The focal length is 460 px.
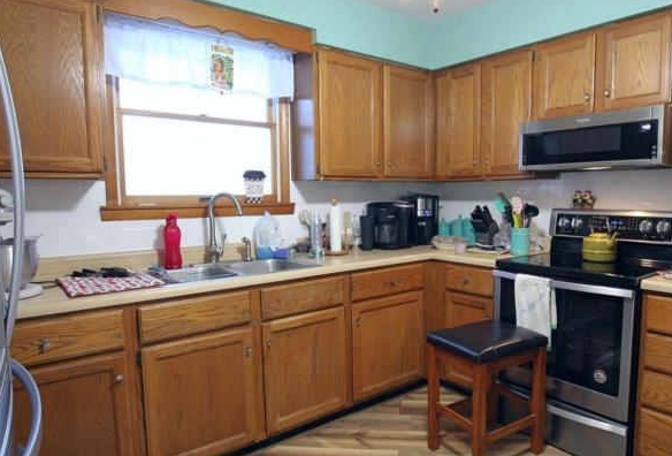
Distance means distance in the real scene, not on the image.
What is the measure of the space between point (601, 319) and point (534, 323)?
320mm

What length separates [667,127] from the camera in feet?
6.60

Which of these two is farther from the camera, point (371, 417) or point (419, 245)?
point (419, 245)

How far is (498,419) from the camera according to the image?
2.48 m

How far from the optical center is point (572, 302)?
6.90ft

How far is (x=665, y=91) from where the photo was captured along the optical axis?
2.07 meters

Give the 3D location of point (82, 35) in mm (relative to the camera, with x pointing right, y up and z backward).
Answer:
(-1074, 825, -2111)

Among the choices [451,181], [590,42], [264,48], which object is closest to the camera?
[590,42]

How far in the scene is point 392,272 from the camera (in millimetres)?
2684

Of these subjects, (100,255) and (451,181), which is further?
(451,181)

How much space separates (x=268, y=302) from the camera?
224cm

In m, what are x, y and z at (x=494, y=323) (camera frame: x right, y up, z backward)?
(0.81, -0.48, -2.24)

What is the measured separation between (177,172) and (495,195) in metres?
2.14

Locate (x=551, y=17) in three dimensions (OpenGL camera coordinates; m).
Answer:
(1.25, 1.21, -2.53)

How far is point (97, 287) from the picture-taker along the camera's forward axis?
195cm

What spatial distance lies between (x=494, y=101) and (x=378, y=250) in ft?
4.06

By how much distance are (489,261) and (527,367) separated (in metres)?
0.60

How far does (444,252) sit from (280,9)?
1.73 m

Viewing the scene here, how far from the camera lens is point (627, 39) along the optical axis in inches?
87.4

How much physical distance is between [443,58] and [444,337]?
82.7 inches

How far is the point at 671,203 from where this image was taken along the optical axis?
2.28 meters

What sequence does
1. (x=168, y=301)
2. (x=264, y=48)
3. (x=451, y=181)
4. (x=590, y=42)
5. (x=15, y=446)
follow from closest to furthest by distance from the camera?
(x=15, y=446)
(x=168, y=301)
(x=590, y=42)
(x=264, y=48)
(x=451, y=181)
